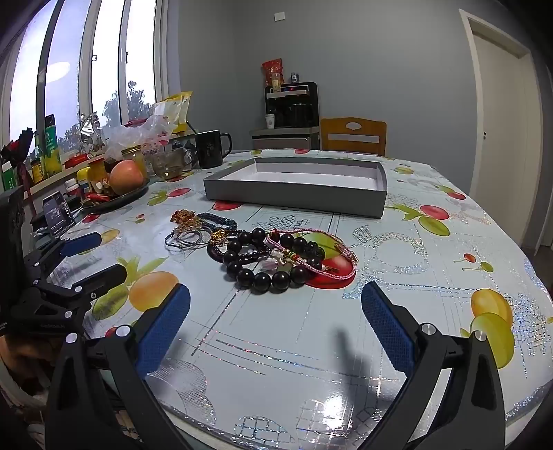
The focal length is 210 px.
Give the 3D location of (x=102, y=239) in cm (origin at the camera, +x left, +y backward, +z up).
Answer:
(27.5, -26.0, -2.0)

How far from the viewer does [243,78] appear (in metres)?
1.438

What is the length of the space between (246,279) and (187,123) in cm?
122.8

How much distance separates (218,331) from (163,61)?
1592 mm

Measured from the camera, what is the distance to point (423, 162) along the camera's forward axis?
3.966 feet

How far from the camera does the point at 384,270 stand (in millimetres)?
169

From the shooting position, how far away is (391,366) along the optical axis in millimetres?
91

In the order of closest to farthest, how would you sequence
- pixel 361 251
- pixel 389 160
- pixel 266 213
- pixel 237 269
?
1. pixel 237 269
2. pixel 361 251
3. pixel 266 213
4. pixel 389 160

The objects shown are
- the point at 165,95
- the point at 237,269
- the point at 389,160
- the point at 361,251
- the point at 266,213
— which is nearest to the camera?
the point at 237,269

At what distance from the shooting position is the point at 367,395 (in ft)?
0.258

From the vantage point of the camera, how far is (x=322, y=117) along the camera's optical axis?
137.8 centimetres

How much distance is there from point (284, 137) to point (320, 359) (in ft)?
4.256

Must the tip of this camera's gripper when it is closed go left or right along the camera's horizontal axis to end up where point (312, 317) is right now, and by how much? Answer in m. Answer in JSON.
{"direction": "right", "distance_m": 0.026}

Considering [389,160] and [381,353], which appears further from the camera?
[389,160]

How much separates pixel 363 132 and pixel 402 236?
1.166 metres

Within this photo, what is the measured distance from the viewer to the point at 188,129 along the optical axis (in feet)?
3.812

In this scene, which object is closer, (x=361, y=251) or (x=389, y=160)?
(x=361, y=251)

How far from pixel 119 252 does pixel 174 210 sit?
0.132 metres

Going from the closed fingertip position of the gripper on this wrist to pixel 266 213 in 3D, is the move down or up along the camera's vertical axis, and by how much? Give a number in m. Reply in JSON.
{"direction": "up", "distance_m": 0.055}

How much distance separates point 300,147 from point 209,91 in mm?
785

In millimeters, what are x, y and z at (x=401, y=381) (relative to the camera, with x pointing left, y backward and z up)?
(-72, -80, -87)

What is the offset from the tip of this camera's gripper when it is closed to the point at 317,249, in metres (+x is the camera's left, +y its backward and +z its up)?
(-0.037, -0.052, 0.017)

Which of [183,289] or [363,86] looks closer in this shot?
[183,289]

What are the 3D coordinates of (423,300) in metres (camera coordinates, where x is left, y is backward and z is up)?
(-0.117, -0.129, -0.058)

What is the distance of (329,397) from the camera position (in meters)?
0.083

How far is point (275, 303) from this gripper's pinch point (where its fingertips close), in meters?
0.029

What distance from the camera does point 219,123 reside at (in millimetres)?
1434
